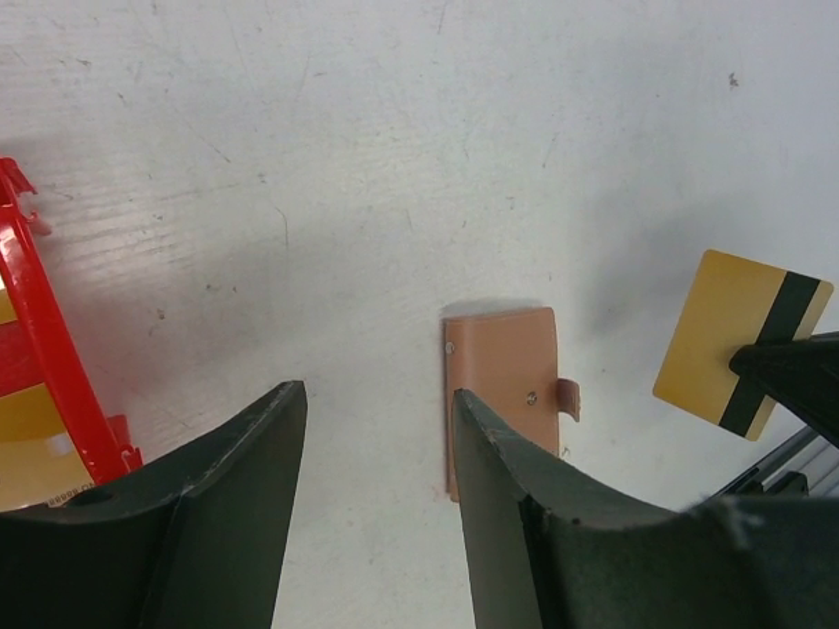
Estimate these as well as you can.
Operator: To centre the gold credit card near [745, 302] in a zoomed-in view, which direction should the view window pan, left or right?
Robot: right
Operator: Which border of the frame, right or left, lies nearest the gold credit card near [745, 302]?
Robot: right
